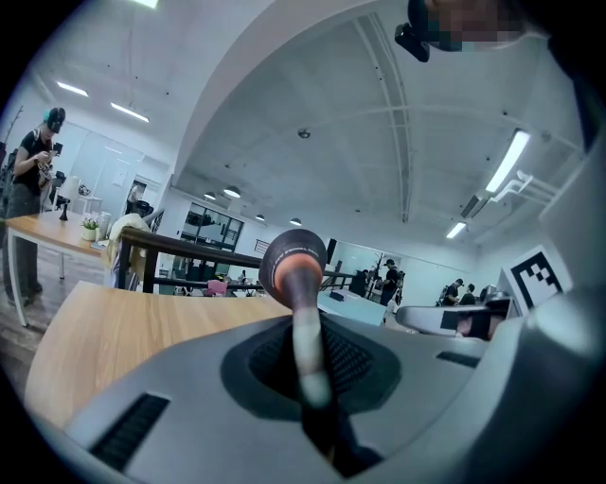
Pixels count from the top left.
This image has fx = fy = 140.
[request] camera to the spot at pixel <298, 223> distance pls
Use a full sentence.
[reply] By my estimate, the spot at pixel <298, 223> is 590 centimeters from the camera.
[request] depth from camera for the spot at pixel <239, 233>
Use a full sentence.
[reply] The spot at pixel <239, 233> has a depth from the camera of 738 centimeters.
[request] For the log: distance between the spot at pixel <350, 125> and the spot at pixel <347, 192>? Reply in plain English.
[reply] Straight-line distance, the spot at pixel <350, 125> to the spot at pixel <347, 192>: 239 centimeters.
[request] What's the range from the camera to the spot at pixel <321, 178>? Use a full sentence.
[reply] The spot at pixel <321, 178> has a depth from the camera of 396 centimeters.
[request] please estimate depth for the spot at pixel <347, 192>
Use a full sentence.
[reply] The photo places the spot at pixel <347, 192> at a depth of 425 centimeters.
[request] which one closer to camera, the spot at pixel <350, 125> or the spot at pixel <229, 165>? Use a full sentence.
[reply] Of the spot at pixel <350, 125> and the spot at pixel <229, 165>, the one in front from the camera's view is the spot at pixel <350, 125>.
